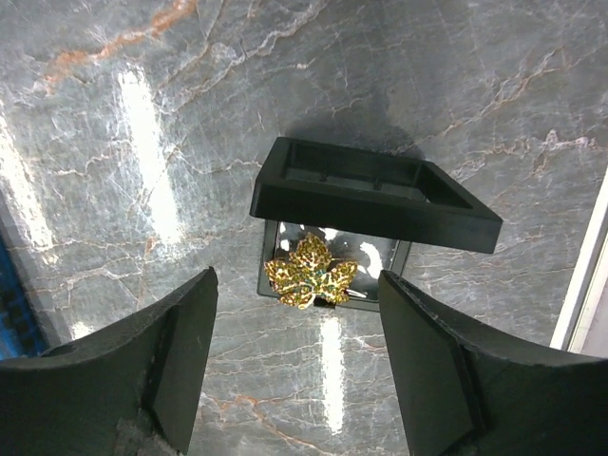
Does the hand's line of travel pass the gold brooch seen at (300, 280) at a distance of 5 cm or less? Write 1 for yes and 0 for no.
1

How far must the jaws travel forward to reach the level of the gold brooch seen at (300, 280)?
Looks like 0.6 in.

